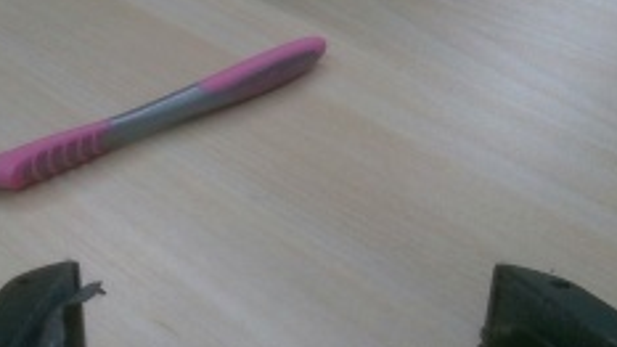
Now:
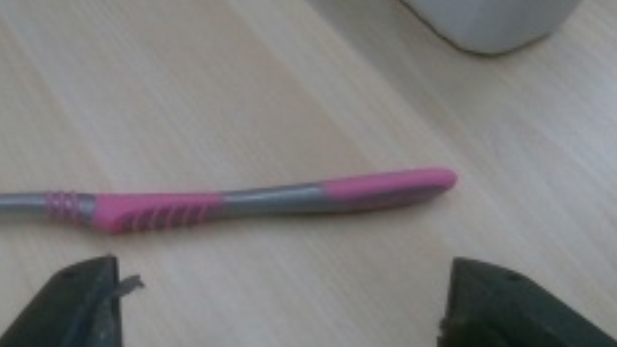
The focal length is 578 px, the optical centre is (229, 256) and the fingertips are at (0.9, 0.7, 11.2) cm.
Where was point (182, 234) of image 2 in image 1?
[85, 170]
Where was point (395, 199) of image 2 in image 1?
[274, 78]
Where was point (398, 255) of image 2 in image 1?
[300, 128]
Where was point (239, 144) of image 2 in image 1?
[117, 82]
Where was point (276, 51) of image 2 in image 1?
[131, 0]
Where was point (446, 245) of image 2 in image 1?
[343, 105]
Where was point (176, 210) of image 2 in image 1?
[67, 146]
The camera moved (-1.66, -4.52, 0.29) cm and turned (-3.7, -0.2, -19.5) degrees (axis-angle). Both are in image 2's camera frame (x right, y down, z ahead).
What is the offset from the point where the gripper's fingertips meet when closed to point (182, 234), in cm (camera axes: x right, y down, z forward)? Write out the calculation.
Match in image 1: (85, 170)
Lens distortion: small
Corrected for the turn = (85, 170) rotated by (3.7, 0.2, 19.5) degrees = (129, 89)
Parallax in y = 89 - 234 = -145 px
Pixels from centre = 89 - 256 = -167 px
Depth = (focal length * move down - pixels from centre * move ahead) / parallax = (578 * (-4.52) - (-167) * 0.29) / (-145) = (-2612.56 - (-48.43)) / (-145) = -2564.13 / (-145) = 17.7 cm
Right of the camera = (x - centre x) * depth / focal length = (182 - 229) * 17.7 / 578 = -1.4 cm
Down from the camera = (y - centre y) * depth / focal length = (234 - 256) * 17.7 / 578 = -0.7 cm
From the fingertips = (right, down, depth) - fingertips = (-1.4, -0.7, 17.7) - (0.9, 0.7, 11.2) = (-2.3, -1.4, 6.5) cm
Would the fingertips close on that exact spot? no
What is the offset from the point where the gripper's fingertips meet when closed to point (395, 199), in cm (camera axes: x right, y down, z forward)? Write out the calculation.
Match in image 1: (274, 78)
Lens distortion: small
Corrected for the turn = (274, 78) rotated by (3.7, 0.2, 19.5) degrees = (341, 63)
Parallax in y = 63 - 199 = -136 px
Pixels from centre = 63 - 256 = -193 px
Depth = (focal length * move down - pixels from centre * move ahead) / parallax = (578 * (-4.52) - (-193) * 0.29) / (-136) = (-2612.56 - (-55.97)) / (-136) = -2556.59 / (-136) = 18.8 cm
Right of the camera = (x - centre x) * depth / focal length = (395 - 229) * 18.8 / 578 = 5.4 cm
Down from the camera = (y - centre y) * depth / focal length = (199 - 256) * 18.8 / 578 = -1.9 cm
From the fingertips = (right, down, depth) - fingertips = (5.4, -1.9, 18.8) - (0.9, 0.7, 11.2) = (4.5, -2.6, 7.6) cm
Would the fingertips close on that exact spot? no
